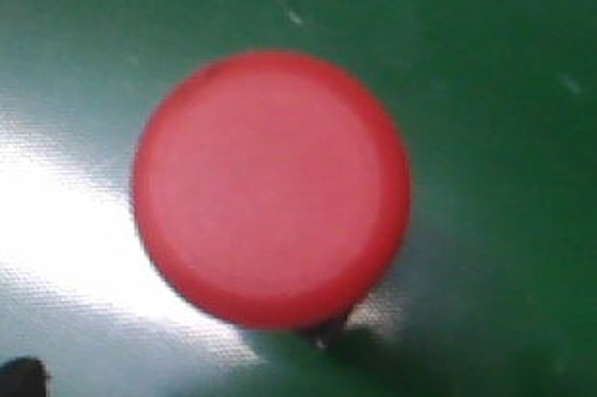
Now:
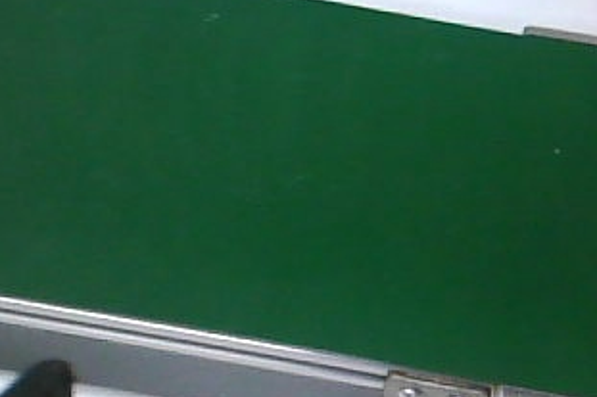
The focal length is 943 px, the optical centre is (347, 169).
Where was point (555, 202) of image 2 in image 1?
out of view
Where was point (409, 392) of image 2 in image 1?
out of view
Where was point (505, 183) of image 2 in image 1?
out of view
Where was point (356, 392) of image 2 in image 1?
out of view
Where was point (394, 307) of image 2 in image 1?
out of view
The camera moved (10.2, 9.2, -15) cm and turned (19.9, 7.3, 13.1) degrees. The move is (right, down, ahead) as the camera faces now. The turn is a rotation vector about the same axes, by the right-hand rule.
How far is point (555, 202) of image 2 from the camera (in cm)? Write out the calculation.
In image 1: out of view, so can't triangulate
Depth by eye ≈ 33.8 cm
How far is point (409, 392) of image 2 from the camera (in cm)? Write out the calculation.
In image 1: out of view, so can't triangulate
Depth by eye ≈ 30.1 cm
